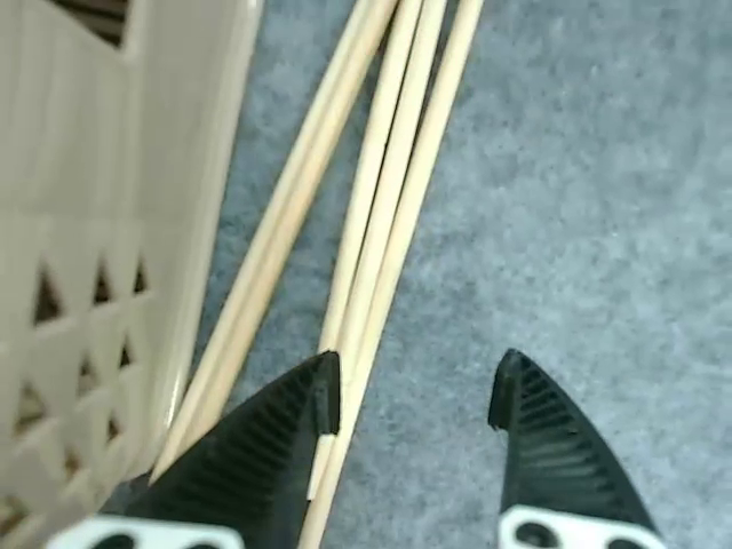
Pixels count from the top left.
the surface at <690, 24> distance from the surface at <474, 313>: 96 mm
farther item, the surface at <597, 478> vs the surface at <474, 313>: the surface at <474, 313>
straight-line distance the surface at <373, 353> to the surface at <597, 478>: 68 mm
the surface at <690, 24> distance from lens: 138 mm
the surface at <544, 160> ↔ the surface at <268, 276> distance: 81 mm
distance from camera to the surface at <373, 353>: 141 mm
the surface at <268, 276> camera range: 138 mm
